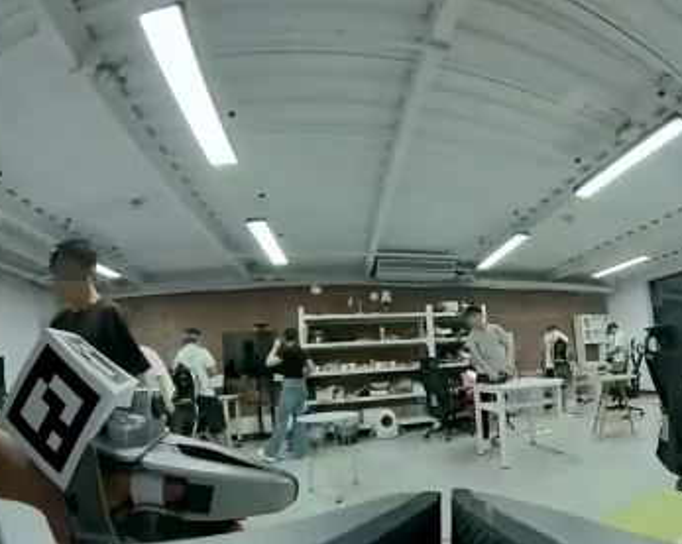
Give the depth of the surface at (388, 464) relative to the camera.
A. 882 centimeters
B. 391 centimeters
C. 588 centimeters
D. 261 centimeters
D
Give the depth of the surface at (217, 279) relative to the camera.
A. 488 centimeters
B. 261 centimeters
A
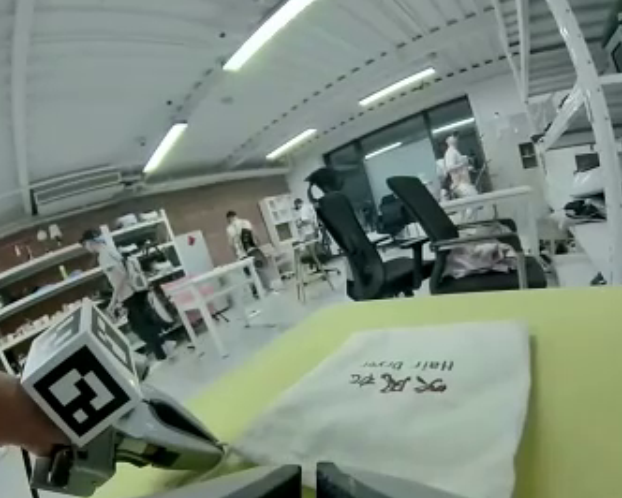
Give the depth of the surface at (130, 311) relative to the camera.
A. 191 centimeters
B. 308 centimeters
C. 494 centimeters
B
Give the depth of the surface at (124, 120) relative to the camera.
A. 305 centimeters
B. 645 centimeters
A
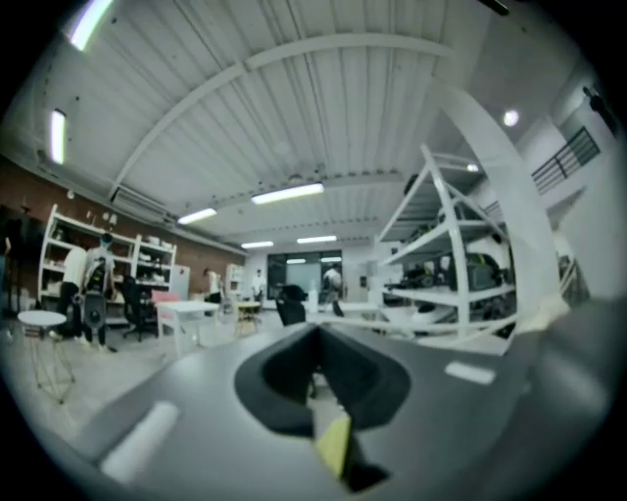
Give the depth of the strip lights seen at (286, 193) relative to the camera.
A. 101 centimeters
B. 216 centimeters
B
Give the depth of the surface at (178, 228) relative to the camera.
A. 479 centimeters
B. 711 centimeters
C. 217 centimeters
D. 323 centimeters
D
